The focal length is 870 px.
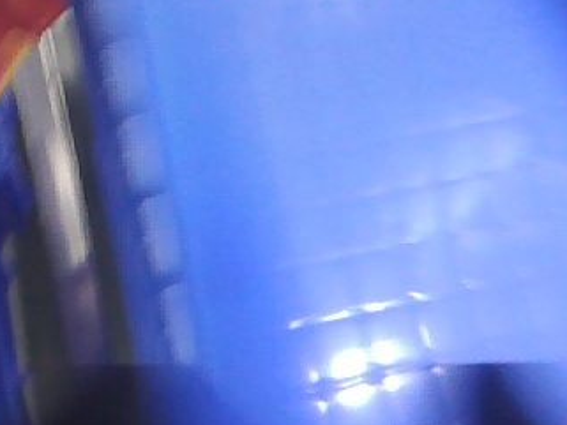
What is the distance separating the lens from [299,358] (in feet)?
0.986

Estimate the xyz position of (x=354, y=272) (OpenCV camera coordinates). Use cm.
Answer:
(2.5, 2.1, 30.4)

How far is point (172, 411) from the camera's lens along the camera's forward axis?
174mm

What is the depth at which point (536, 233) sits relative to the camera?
1.061 ft

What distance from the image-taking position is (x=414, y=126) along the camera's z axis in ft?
1.087

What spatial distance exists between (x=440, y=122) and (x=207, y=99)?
0.307 ft

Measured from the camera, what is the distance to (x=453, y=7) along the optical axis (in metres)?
0.352

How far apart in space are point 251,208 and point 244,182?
0.011 metres

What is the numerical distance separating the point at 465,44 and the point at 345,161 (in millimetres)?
78

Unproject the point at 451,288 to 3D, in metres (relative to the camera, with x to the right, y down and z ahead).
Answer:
(0.058, 0.026, 0.304)

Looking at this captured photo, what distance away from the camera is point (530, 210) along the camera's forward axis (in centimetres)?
32.9

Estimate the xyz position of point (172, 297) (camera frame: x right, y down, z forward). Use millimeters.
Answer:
(-25, 19, 197)

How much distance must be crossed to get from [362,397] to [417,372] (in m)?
0.021

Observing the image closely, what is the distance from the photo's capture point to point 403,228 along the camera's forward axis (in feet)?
1.003

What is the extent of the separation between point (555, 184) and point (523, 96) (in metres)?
0.041

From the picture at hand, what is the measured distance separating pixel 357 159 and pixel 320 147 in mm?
15

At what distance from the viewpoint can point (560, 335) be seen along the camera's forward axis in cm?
30.7

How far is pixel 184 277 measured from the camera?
200 mm
